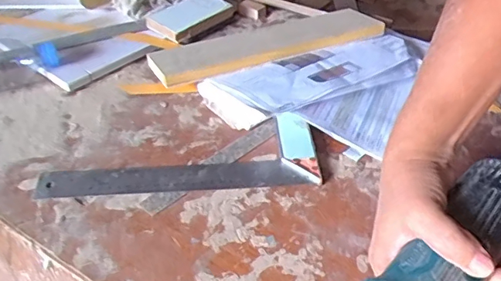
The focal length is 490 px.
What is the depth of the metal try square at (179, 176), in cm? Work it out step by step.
Endpoints: (36, 185), (321, 169)
Physical size ≈ 32.3 cm
Apparent size = √((321 - 36)² + (185 - 169)²) = 285 px
Depth = focal length · physical size / apparent size = 490 · 32.3 / 285 = 55.5 cm
